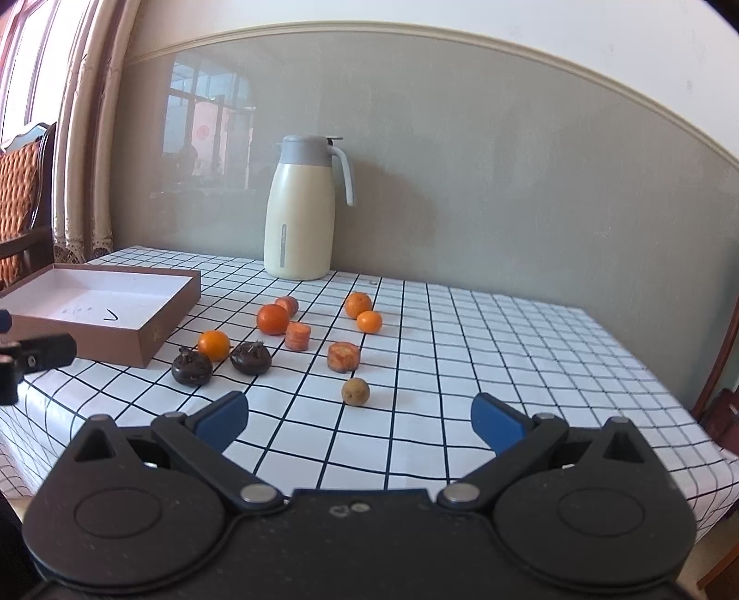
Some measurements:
Along the camera's viewing axis, point [346, 245] is 0.737 m out.
A string stretched from point [346, 245] to point [268, 30] would measure 0.570 m.
The scene depth at point [378, 466] is 0.249 m.
Point [244, 87] sits 0.637 m from the camera.
For point [268, 30] versus point [124, 394], the deeper object is point [268, 30].
The estimated depth of point [613, 179] from the camera is 0.596 m.
